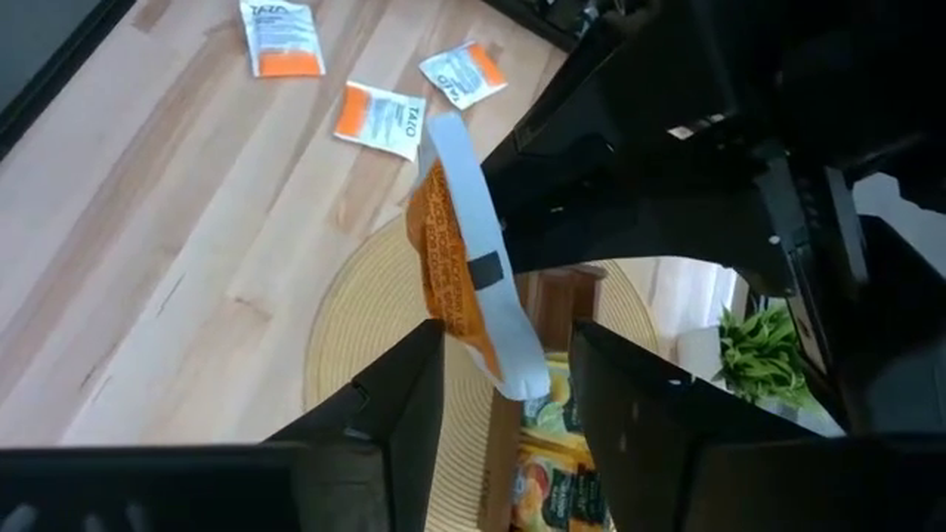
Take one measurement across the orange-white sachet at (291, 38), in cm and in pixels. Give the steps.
Real span: about 6.3 cm
Endpoints: (247, 38), (317, 38)
Apparent span = 317 - 247 = 70 px
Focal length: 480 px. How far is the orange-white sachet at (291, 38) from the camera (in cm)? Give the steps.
Distance = focal length * real span / apparent span = 480 * 6.3 / 70 = 43.2 cm
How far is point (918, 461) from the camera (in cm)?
3.6
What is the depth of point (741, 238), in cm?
9.9
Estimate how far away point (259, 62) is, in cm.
44.6
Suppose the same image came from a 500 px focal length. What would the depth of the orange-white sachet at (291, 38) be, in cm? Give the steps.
Distance = focal length * real span / apparent span = 500 * 6.3 / 70 = 45.0 cm
